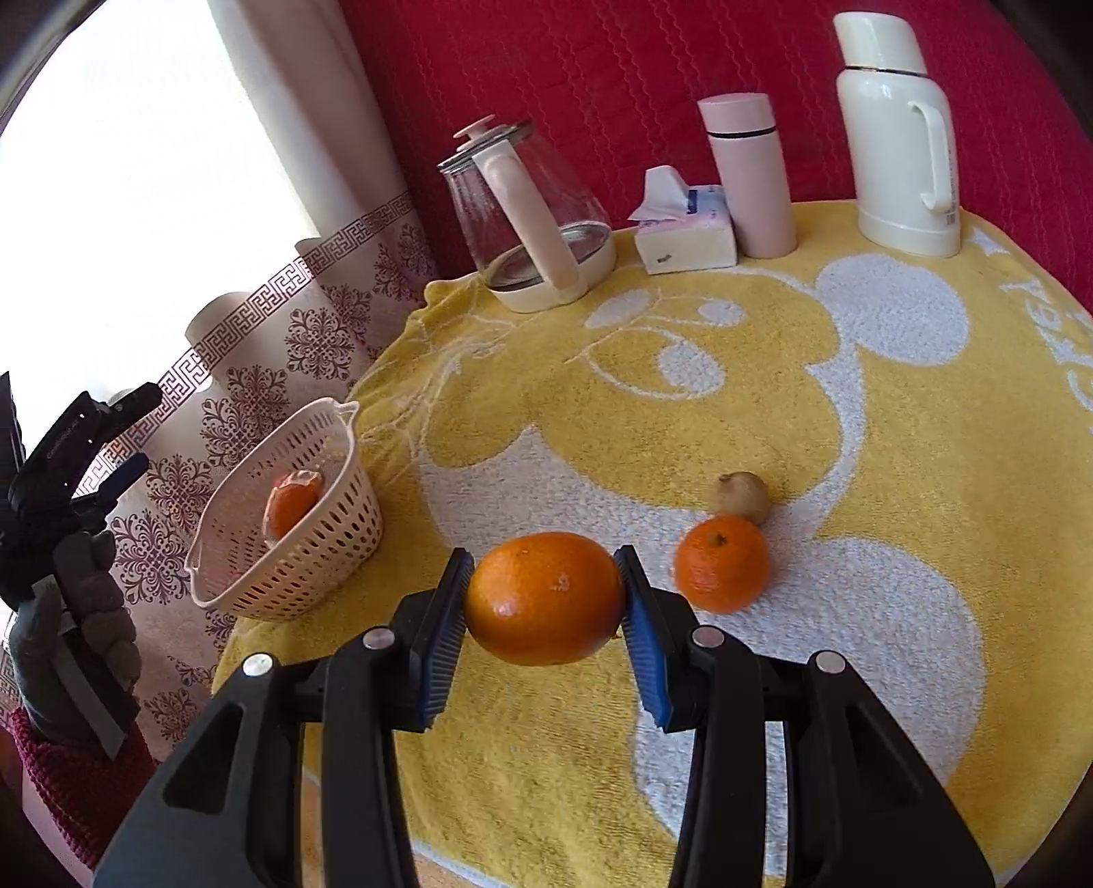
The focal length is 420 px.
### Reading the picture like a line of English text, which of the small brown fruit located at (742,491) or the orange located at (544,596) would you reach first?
the orange

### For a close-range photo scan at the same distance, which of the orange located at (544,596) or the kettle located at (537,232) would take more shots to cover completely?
the kettle

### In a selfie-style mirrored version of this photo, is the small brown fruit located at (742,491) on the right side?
no

